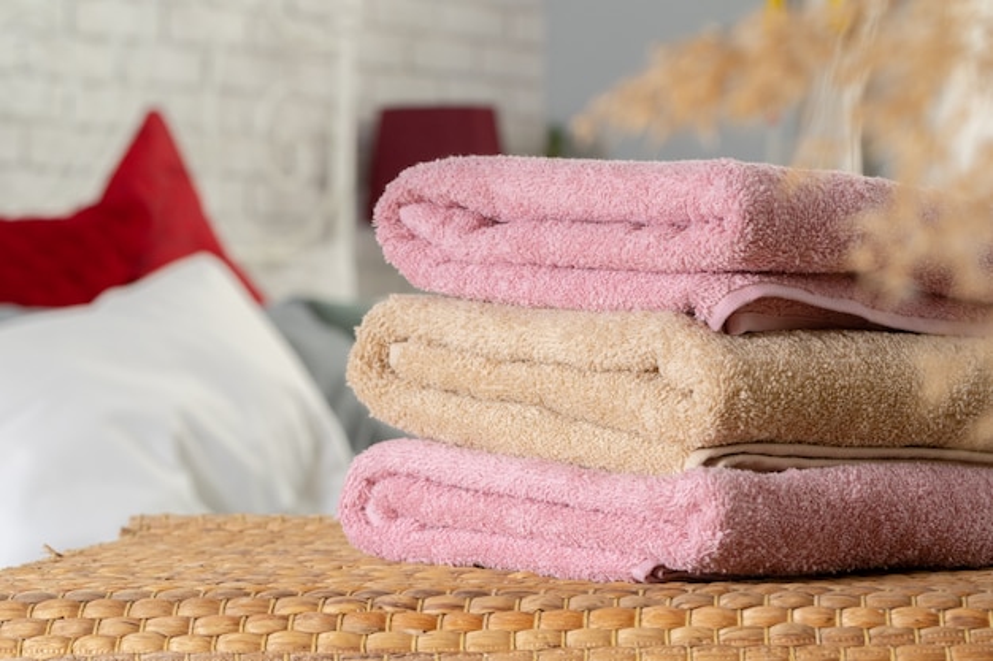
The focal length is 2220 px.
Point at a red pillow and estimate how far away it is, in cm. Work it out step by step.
Pixel: (165, 202)
Endpoints: (132, 141), (260, 301)
Apparent span = sqrt((260 - 132)**2 + (301 - 141)**2) = 205 px
True span ~ 29.0 cm
Distance from the camera = focal length * true span / apparent span = 2220 * 29.0 / 205 = 314.0 cm
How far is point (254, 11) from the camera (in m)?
4.07
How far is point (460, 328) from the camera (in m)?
1.81
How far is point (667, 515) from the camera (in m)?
1.71
